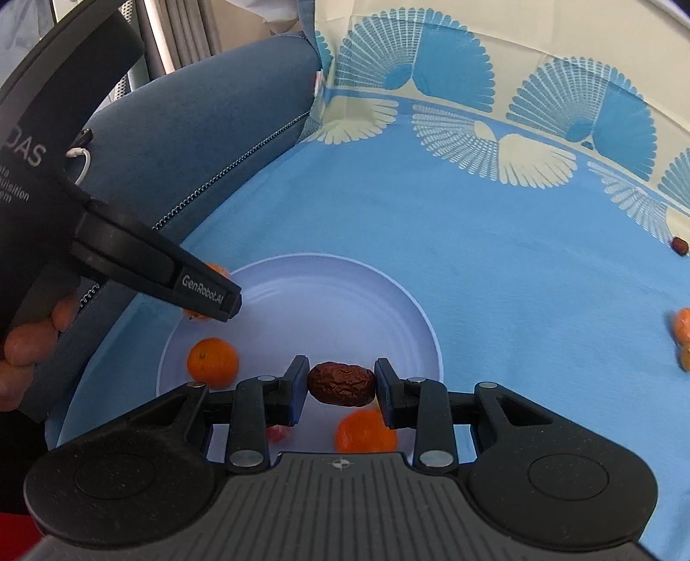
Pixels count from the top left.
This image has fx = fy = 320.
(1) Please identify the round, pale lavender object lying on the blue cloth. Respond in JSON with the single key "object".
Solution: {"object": "plate"}
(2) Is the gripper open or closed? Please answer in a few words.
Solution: Partly open, closed around an object.
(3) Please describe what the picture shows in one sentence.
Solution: A black gripper holds a wrinkled brown item resembling a date above a pale lavender plate with small orange fruits, set on a blue cloth with a shell-patterned border, while part of a black handheld device and some fingers are visible at the left.
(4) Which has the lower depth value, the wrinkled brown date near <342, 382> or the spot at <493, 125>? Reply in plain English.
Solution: Between the spot at <493, 125> and the wrinkled brown date near <342, 382>, the nearer to the camera turns out to be the wrinkled brown date near <342, 382>.
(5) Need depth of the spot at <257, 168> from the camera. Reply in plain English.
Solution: From where the picture was taken, the spot at <257, 168> is about 40.9 centimetres away.
